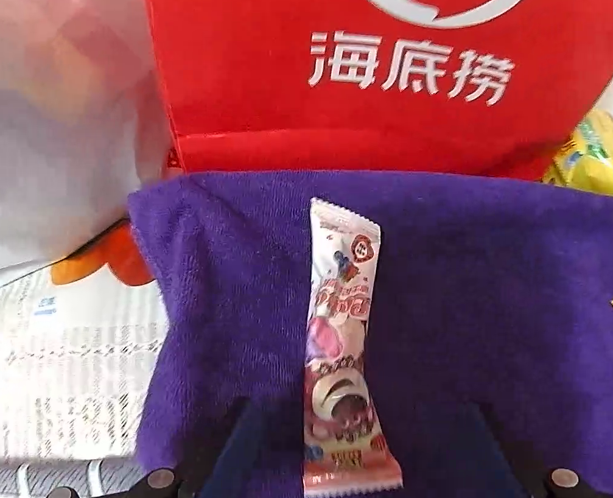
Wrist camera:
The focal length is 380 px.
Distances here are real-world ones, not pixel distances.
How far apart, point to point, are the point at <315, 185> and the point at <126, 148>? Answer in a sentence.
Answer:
The real-world distance between the point at <315, 185> and the point at <126, 148> is approximately 10.6 cm.
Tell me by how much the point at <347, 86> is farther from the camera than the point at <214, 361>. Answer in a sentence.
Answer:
Subtracting the depth of the point at <214, 361> from that of the point at <347, 86> gives 2.7 cm.
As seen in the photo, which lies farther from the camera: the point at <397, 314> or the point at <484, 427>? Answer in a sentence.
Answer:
Of the point at <397, 314> and the point at <484, 427>, the one with the larger depth is the point at <397, 314>.
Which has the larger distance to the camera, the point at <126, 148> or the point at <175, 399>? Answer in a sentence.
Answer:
Of the point at <126, 148> and the point at <175, 399>, the camera is farther from the point at <126, 148>.
